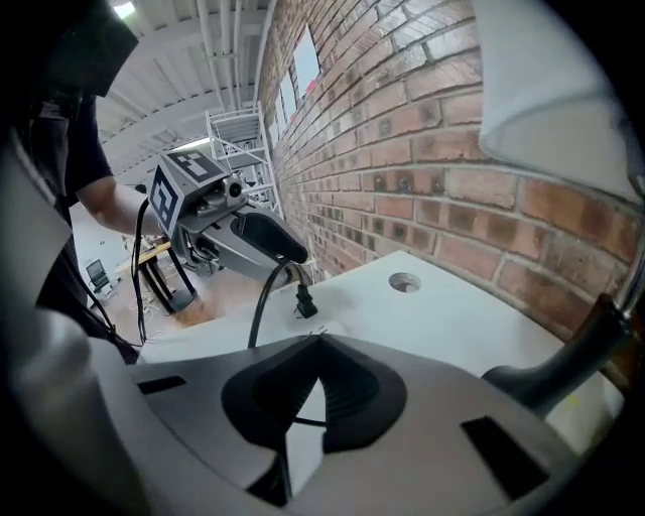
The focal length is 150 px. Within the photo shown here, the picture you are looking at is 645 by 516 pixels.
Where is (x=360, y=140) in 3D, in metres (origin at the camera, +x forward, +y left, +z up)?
(0.336, -0.104, 0.307)

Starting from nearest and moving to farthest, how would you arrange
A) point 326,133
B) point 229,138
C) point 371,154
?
point 371,154, point 326,133, point 229,138

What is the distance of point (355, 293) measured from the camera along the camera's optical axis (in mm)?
239

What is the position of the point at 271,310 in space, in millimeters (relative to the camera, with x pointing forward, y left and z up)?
(209, 72, -79)

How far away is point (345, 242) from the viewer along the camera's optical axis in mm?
599

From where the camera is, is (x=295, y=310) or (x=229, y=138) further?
(x=229, y=138)

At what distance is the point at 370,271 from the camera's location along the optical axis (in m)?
0.289

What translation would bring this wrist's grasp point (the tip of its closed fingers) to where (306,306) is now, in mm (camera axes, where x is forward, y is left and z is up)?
(81, 11, -11)

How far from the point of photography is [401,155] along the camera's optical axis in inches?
9.97

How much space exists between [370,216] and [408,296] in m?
0.267

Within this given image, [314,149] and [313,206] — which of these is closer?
[314,149]

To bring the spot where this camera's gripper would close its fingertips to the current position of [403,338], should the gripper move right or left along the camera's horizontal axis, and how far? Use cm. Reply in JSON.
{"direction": "right", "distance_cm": 10.5}

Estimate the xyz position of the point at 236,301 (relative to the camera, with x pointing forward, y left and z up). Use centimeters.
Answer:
(139.9, 86.5, -46.0)

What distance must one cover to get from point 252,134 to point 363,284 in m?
2.629

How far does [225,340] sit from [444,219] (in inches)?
15.93

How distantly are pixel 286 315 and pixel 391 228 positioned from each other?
12.26 inches

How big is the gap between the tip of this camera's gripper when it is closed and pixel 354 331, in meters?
0.096

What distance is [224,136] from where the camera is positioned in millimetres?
1471

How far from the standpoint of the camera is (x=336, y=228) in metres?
0.633

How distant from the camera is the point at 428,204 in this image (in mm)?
243

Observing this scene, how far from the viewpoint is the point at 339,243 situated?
648 millimetres

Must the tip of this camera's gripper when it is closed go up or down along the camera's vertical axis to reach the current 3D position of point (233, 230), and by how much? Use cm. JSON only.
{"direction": "up", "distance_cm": 8.0}

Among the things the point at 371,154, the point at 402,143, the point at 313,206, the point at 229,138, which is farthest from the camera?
the point at 229,138

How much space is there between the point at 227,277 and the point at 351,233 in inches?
76.28

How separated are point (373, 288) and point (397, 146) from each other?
289 millimetres

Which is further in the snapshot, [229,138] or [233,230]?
[229,138]

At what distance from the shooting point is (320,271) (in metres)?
1.037
